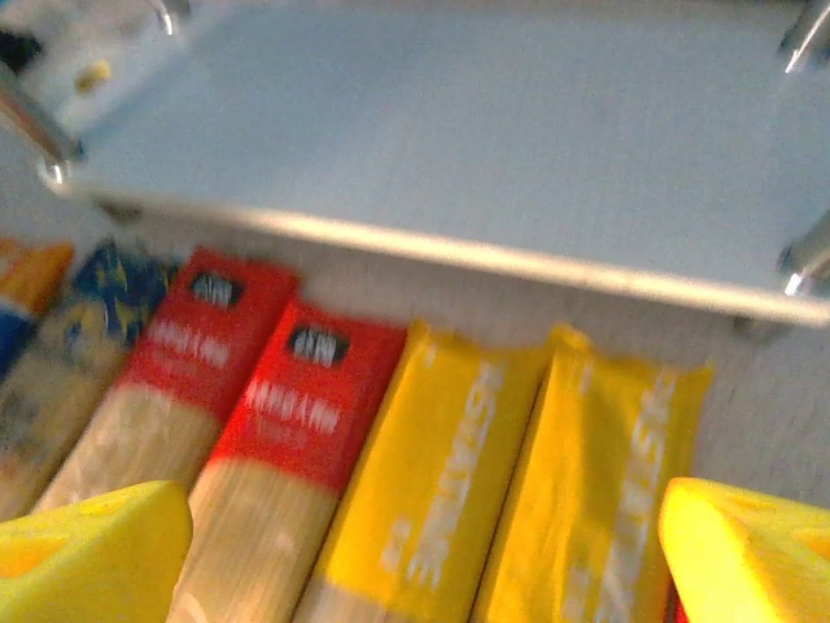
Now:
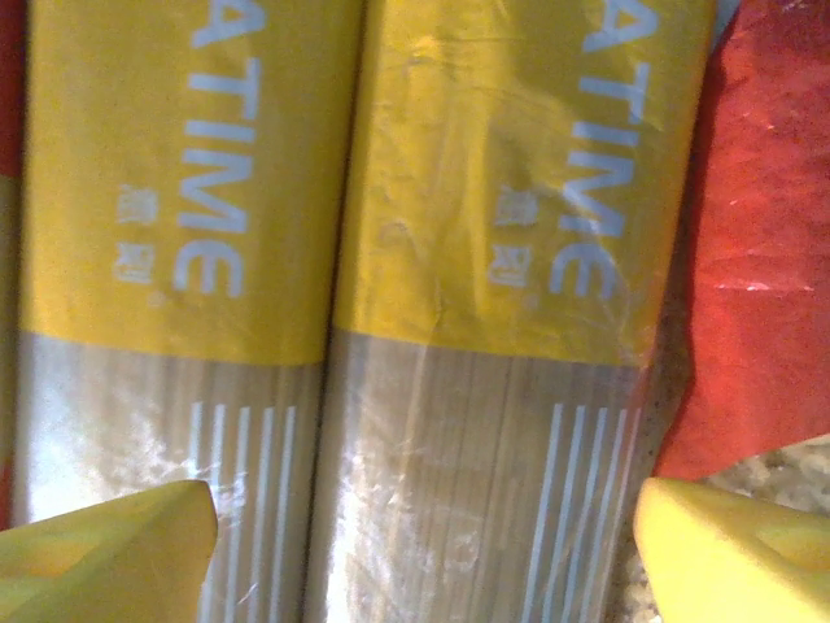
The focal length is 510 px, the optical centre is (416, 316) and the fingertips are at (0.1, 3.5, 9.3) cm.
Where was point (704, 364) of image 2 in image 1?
out of view
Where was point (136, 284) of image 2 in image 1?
[387, 570]
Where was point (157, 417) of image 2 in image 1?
out of view
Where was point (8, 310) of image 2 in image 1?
[308, 565]
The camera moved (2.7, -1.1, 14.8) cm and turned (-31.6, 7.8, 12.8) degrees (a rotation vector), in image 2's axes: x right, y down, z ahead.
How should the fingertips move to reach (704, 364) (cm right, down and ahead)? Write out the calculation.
Same point in image 1: out of view, so can't triangulate
Depth ≈ 12.0 cm
Right of the camera = (x − centre x) × depth ÷ focal length = (704 − 416) × 12.0 ÷ 510 = 6.8 cm
Down from the camera = (y − centre y) × depth ÷ focal length = (364 − 316) × 12.0 ÷ 510 = 1.1 cm
Offset = (right, down, depth) − fingertips = (6.8, 1.1, 12.0) − (0.1, 3.5, 9.3) = (6.7, -2.4, 2.7) cm
If I closed now, would that point be between the fingertips? no
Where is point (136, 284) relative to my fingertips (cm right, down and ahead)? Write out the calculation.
Same point in image 1: (387, 570)
Lens distortion: small
With the camera's turn undone = (387, 570) rotated by (31.6, -7.8, -12.8) degrees = (344, 281)
Shift in x = 344 − 136 = 208 px
Pixels from centre = 344 − 416 = -72 px
Depth = (focal length × move right − pixels from centre × move ahead) ÷ shift = (510 × 2.7 − (-72) × 14.8) ÷ 208 = (1377 − (-1065.6)) ÷ 208 = 2442.6 ÷ 208 = 11.7 cm
Right of the camera = (x − centre x) × depth ÷ focal length = (136 − 416) × 11.7 ÷ 510 = -6.4 cm
Down from the camera = (y − centre y) × depth ÷ focal length = (284 − 316) × 11.7 ÷ 510 = -0.7 cm
Offset = (right, down, depth) − fingertips = (-6.4, -0.7, 11.7) − (0.1, 3.5, 9.3) = (-6.5, -4.2, 2.4) cm
If I closed now, would that point be between the fingertips? no
